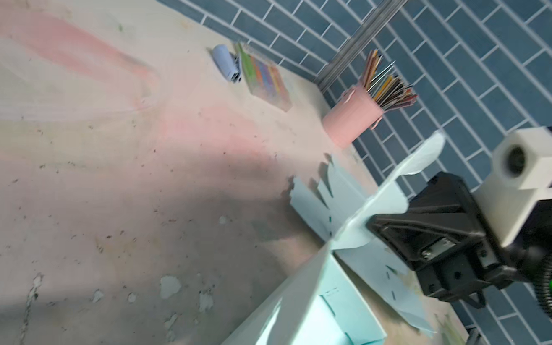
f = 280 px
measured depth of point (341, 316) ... 31.1 cm
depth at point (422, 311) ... 50.3 cm
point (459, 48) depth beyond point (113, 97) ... 41.9 cm
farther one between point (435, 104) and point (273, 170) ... Point (435, 104)
